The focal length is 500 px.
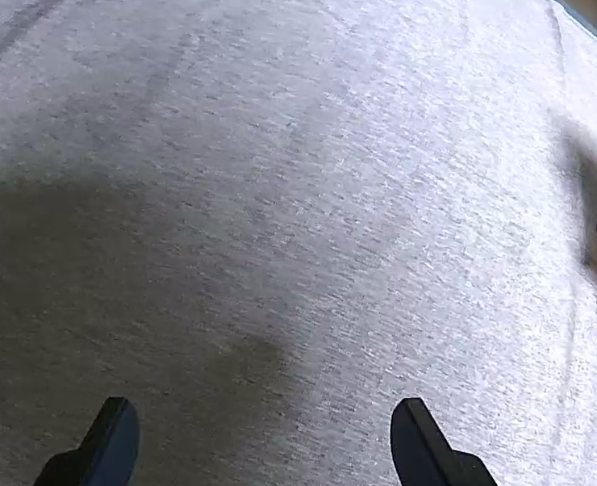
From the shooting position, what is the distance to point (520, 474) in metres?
0.199

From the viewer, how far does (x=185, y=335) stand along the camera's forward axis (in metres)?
0.175

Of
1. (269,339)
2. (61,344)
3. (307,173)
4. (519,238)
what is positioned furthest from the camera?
(519,238)

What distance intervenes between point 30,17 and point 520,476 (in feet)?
1.106

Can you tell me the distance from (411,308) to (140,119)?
14.7 centimetres

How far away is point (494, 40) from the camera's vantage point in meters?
0.374

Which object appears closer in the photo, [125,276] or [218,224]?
[125,276]

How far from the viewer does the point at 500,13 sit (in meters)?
0.412

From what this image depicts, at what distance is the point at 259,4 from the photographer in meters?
0.279

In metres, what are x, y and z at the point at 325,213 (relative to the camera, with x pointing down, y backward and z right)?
(-0.013, -0.223, 0.012)

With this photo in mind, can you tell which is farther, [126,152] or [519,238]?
[519,238]

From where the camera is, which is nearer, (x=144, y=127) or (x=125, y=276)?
(x=125, y=276)

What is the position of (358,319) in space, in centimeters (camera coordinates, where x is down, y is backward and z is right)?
(3.1, -20.4, 2.5)

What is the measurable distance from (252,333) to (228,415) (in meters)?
0.033

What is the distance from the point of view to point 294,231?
0.212 m

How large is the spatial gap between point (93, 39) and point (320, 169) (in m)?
0.133

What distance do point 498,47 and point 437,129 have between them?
0.161m

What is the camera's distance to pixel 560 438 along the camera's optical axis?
0.712 feet

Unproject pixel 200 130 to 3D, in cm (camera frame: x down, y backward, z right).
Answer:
(-5.2, -21.9, -4.4)

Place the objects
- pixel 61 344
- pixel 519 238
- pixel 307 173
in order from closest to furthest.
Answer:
1. pixel 61 344
2. pixel 307 173
3. pixel 519 238

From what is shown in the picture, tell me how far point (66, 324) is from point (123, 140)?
0.084 meters

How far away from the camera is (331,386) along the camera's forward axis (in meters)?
0.186

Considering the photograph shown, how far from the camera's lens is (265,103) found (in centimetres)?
24.0
